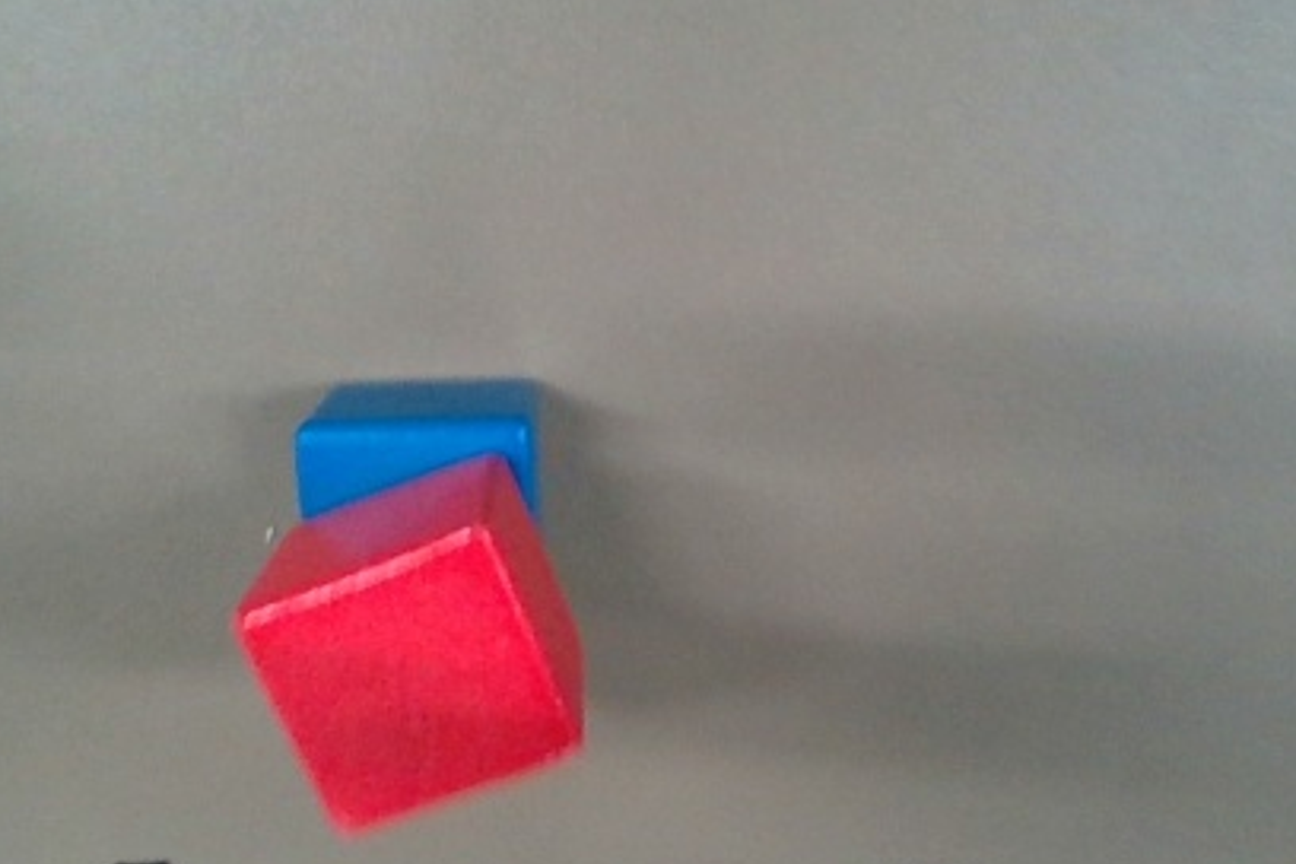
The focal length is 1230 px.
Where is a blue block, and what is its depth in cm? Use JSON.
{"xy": [427, 443], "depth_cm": 26.0}
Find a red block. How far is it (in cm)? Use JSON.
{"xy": [411, 684], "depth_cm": 22.2}
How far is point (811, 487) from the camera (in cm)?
31.5
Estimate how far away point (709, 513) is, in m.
0.316
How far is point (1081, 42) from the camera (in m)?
0.288
